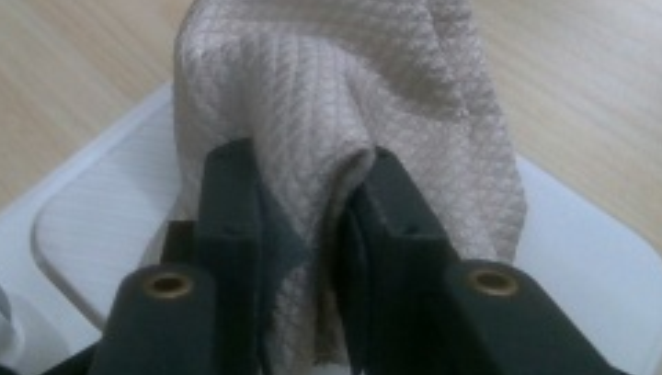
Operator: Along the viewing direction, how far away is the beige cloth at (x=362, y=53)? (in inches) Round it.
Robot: 4
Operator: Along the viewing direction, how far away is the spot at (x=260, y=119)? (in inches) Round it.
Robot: 3
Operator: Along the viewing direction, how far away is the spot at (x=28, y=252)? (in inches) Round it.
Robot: 5
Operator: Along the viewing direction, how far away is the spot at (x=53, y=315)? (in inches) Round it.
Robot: 4
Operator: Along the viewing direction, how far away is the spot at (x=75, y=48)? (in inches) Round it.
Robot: 7
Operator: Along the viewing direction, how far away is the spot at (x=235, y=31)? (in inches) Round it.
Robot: 4
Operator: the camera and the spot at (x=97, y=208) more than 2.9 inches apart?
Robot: yes
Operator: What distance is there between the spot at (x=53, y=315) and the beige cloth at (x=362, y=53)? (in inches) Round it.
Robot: 3
